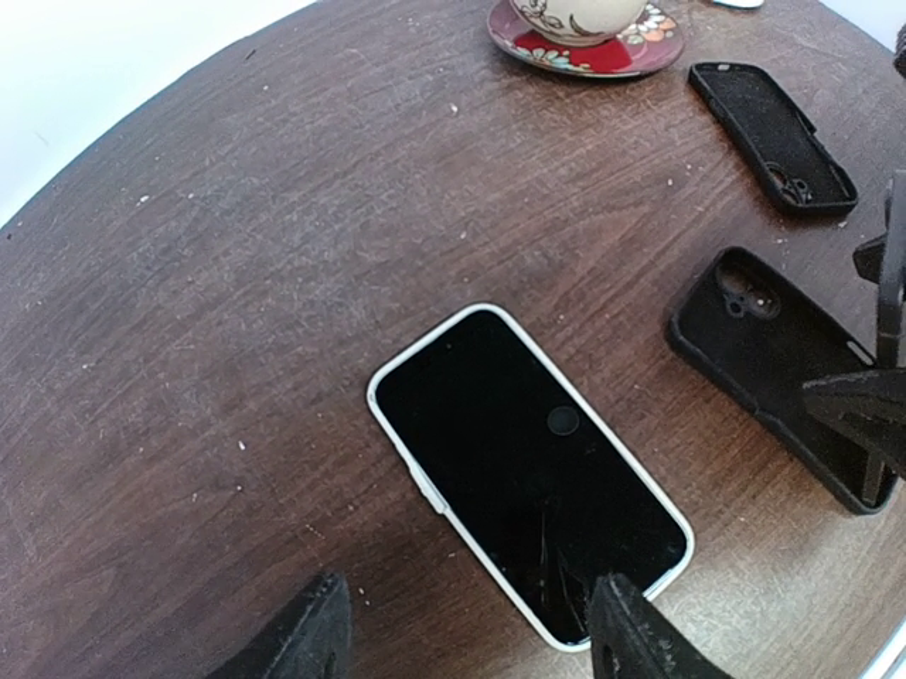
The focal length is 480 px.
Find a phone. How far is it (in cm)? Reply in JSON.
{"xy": [501, 444], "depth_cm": 19.8}
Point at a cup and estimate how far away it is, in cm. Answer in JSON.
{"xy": [568, 21], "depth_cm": 26.9}
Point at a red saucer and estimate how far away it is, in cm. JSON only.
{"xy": [649, 45], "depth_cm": 30.2}
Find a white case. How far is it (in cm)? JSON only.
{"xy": [422, 481], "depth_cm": 19.6}
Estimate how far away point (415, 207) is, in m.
0.265
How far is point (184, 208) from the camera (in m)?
0.293
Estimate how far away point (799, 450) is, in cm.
18.5
